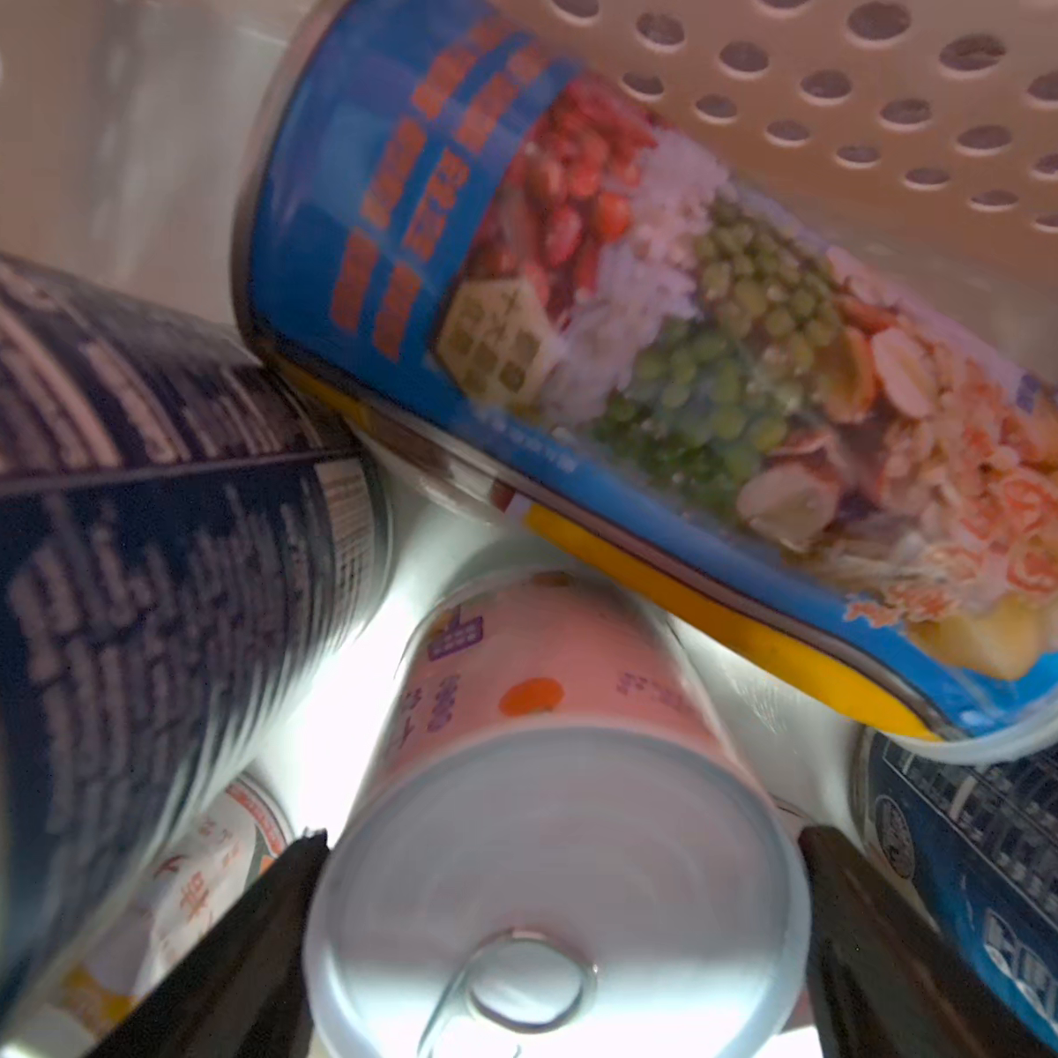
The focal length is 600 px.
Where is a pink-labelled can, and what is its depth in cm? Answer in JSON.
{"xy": [564, 890], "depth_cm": 7.8}
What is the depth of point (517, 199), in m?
0.076
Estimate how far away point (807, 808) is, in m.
0.163
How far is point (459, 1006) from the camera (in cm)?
7.8
